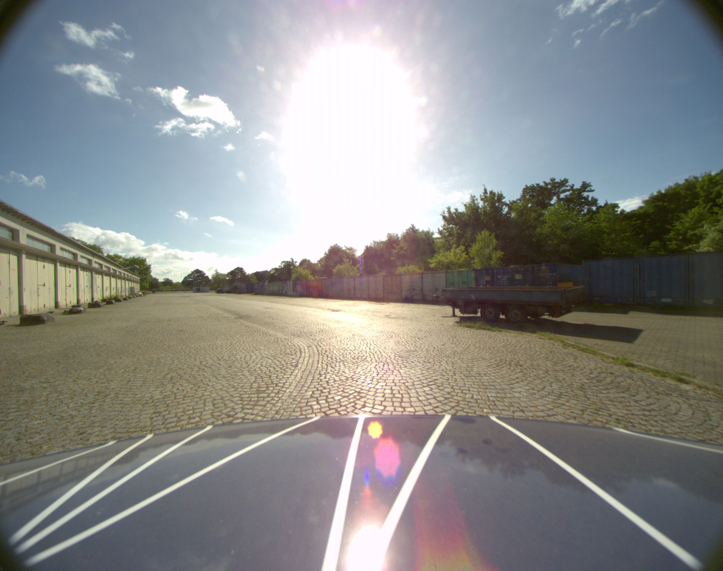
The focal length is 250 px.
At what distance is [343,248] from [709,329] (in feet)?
225

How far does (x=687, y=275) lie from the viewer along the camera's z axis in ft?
37.4

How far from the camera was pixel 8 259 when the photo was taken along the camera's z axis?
521 inches

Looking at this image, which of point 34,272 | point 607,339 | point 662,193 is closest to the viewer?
point 607,339

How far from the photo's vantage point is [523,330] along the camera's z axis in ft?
29.3

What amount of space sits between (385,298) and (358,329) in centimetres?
1642

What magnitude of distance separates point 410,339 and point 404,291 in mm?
16433

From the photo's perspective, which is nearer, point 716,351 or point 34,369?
point 34,369

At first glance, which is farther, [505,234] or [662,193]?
[662,193]

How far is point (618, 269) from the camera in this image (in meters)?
13.1

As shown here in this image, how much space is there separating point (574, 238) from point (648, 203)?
2800 centimetres

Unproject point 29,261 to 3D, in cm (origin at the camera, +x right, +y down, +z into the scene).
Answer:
(-2006, -159, 1526)

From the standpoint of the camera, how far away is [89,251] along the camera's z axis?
2598 cm

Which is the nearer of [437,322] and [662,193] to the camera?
[437,322]

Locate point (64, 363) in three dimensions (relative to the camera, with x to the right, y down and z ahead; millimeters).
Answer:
(-6491, 1629, 5521)

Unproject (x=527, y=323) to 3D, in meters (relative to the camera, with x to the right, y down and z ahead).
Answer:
(6.80, 1.45, 10.49)

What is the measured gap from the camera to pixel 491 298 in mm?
10189

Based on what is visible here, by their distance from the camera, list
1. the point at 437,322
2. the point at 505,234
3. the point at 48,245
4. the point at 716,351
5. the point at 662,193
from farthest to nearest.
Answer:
the point at 662,193
the point at 505,234
the point at 48,245
the point at 437,322
the point at 716,351

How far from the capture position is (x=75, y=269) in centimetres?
2304

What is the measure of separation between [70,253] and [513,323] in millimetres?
33974

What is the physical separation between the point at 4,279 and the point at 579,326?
87.5 ft

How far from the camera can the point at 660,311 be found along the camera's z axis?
11953 mm

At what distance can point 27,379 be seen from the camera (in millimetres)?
4575
